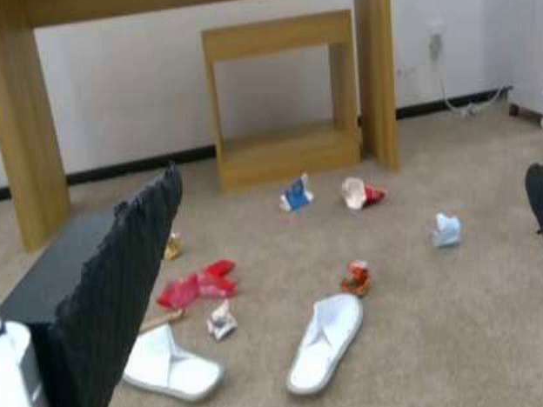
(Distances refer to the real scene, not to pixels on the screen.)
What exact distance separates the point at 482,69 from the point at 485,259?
150.4 centimetres

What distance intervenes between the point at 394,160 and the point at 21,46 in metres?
1.416

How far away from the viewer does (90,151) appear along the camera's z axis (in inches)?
82.50

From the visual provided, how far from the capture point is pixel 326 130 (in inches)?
74.92

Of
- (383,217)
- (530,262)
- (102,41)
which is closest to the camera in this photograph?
(530,262)

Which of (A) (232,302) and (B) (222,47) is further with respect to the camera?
(B) (222,47)

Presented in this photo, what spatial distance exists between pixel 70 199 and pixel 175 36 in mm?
720

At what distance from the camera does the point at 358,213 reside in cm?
134.2

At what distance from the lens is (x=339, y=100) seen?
1867 mm

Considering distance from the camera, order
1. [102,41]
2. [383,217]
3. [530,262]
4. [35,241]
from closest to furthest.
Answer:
[530,262], [383,217], [35,241], [102,41]

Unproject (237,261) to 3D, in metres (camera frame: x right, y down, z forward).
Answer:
(-0.092, 0.124, 1.224)

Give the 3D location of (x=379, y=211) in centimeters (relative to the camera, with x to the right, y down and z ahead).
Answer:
(35.4, 2.0, 132.8)

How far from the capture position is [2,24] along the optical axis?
1.489 m

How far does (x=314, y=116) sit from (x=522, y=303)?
4.703 ft

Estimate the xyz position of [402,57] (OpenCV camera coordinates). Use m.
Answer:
(0.701, -0.585, 2.143)

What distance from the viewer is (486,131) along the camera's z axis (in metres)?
1.826

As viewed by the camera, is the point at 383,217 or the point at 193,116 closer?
the point at 383,217

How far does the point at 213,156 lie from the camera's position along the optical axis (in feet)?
7.003

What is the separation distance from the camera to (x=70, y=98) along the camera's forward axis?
80.19 inches

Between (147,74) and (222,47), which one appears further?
(147,74)

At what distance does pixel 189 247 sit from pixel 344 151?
0.718 m

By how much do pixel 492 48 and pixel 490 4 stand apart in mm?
177

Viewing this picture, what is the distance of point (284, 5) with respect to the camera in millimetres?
2045
